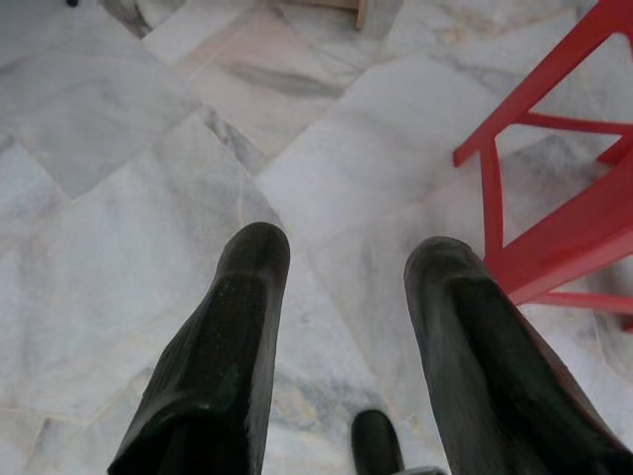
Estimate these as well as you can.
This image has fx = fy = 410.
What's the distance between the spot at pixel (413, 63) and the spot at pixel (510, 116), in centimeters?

35.5

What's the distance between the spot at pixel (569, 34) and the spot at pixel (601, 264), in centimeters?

28.4

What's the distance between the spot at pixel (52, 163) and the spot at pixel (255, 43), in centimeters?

49.5

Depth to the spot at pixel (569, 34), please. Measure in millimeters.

493

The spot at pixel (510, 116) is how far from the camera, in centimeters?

61.5

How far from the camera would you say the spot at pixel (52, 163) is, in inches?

31.8

